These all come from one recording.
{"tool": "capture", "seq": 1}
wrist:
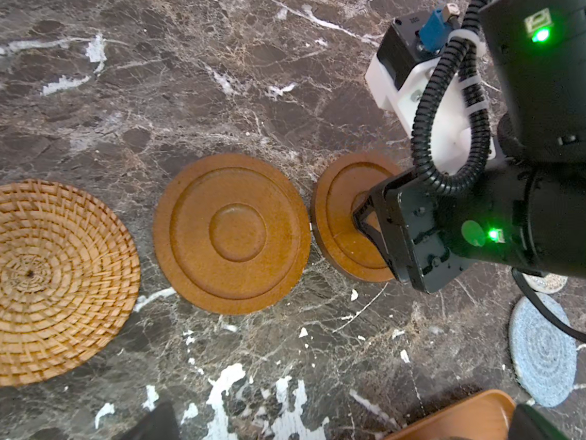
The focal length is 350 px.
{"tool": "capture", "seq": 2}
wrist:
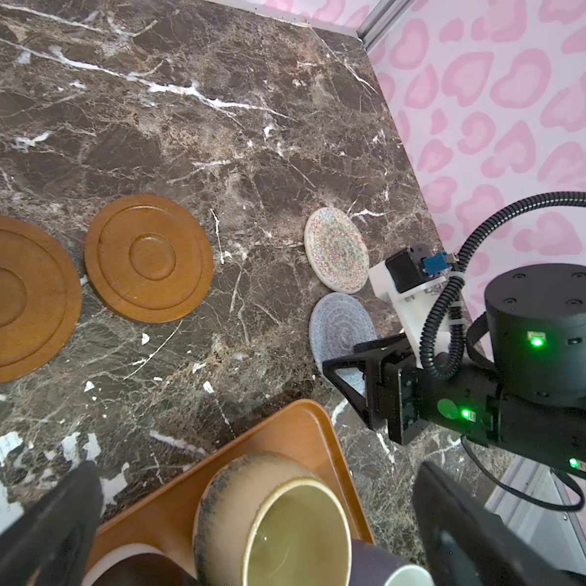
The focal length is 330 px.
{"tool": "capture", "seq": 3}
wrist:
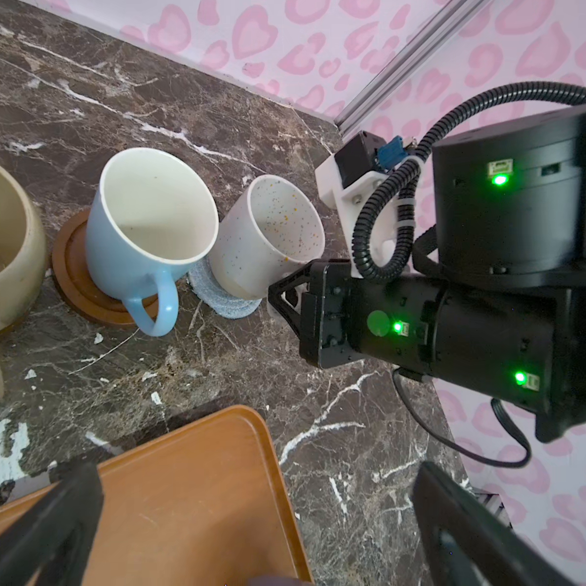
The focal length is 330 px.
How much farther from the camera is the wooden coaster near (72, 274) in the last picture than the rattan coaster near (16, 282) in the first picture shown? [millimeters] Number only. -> 79
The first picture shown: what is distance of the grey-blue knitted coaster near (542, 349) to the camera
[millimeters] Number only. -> 371
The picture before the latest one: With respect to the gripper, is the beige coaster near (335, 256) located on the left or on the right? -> right
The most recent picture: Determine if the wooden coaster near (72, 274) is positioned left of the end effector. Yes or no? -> Yes.
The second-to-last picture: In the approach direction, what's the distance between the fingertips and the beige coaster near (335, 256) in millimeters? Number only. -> 316
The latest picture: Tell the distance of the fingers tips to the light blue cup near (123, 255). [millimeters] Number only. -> 160
